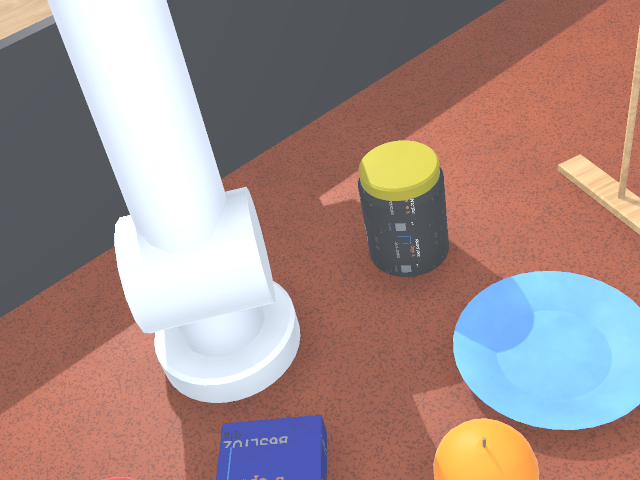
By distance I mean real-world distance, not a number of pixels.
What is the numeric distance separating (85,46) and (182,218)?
5.67 inches

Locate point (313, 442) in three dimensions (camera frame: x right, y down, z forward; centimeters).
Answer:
(-0.5, 16.1, 60.5)

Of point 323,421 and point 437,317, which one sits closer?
point 323,421

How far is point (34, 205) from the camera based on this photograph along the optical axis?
83.5 cm

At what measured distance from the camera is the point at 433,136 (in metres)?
0.912

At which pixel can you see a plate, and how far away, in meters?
(552, 350), 0.658 meters

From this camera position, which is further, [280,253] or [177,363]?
[280,253]

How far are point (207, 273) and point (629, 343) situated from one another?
1.176 ft

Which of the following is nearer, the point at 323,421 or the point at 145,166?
the point at 145,166

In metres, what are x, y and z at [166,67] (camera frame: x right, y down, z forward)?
(-0.108, -0.122, 0.536)

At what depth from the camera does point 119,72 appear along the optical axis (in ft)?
1.710

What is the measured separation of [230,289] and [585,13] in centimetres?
72.1

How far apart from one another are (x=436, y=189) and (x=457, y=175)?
0.169m

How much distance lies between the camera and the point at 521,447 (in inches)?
21.06

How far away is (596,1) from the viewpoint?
1.073m

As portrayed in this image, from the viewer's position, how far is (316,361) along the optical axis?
698 millimetres

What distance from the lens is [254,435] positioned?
0.619 meters

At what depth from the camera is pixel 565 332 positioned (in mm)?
669
